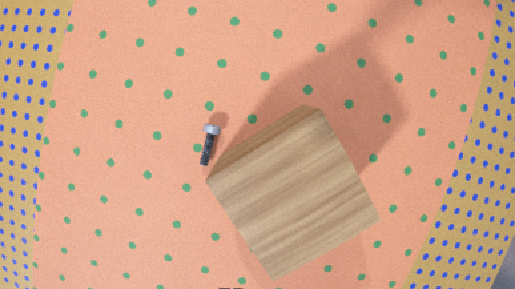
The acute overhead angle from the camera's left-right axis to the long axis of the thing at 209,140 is 75°.
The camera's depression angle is 81°.
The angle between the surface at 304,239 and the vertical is 90°.
